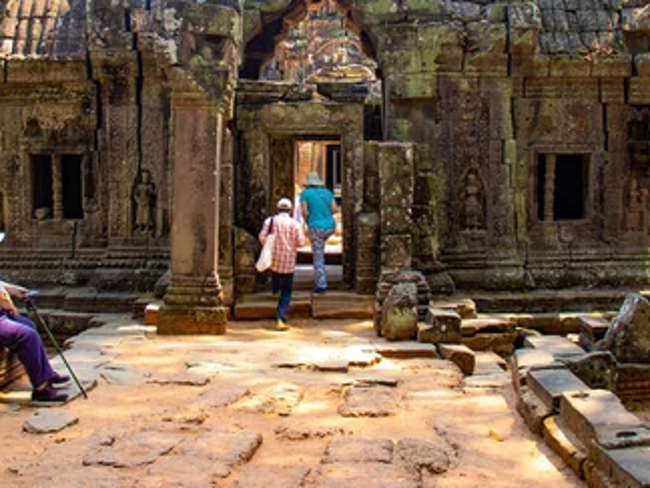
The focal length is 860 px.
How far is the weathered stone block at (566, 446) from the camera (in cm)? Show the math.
Edge pixels: (542, 421), (584, 466)
Physical size: about 37.4 cm
Size in pixels = sqrt((584 - 542)^2 + (466 - 421)^2) = 62 px
Depth = focal length * physical size / size in pixels = 860 * 37.4 / 62 = 518.8 cm
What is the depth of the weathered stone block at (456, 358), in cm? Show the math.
Edge pixels: (439, 344), (474, 374)
Physical size: about 41.6 cm
Size in pixels = sqrt((474 - 439)^2 + (374 - 344)^2) = 46 px
Depth = focal length * physical size / size in pixels = 860 * 41.6 / 46 = 777.7 cm
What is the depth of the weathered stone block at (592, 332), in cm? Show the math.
Edge pixels: (591, 314), (591, 351)
Physical size: about 34.5 cm
Size in pixels = 351 - 314 = 37 px
Depth = focal length * physical size / size in pixels = 860 * 34.5 / 37 = 801.9 cm
